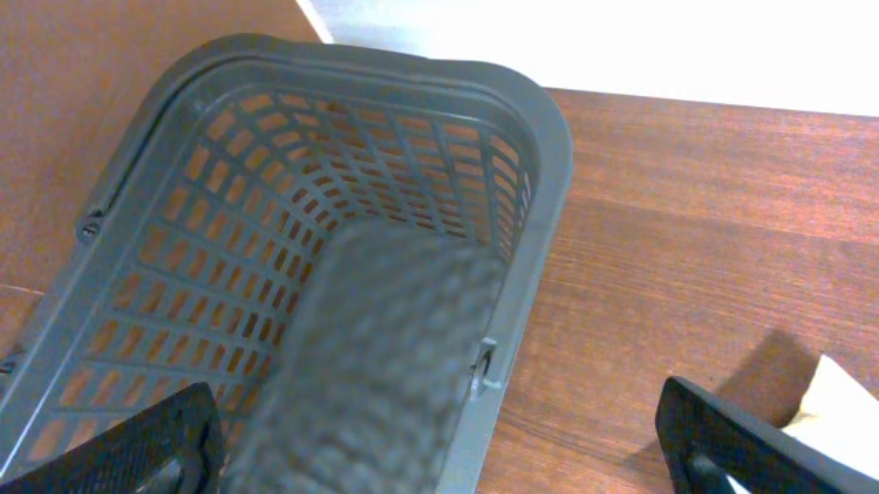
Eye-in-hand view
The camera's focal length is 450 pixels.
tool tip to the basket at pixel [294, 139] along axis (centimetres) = 35
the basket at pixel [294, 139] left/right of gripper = left
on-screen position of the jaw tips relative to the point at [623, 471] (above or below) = above
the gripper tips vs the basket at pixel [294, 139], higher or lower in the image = lower
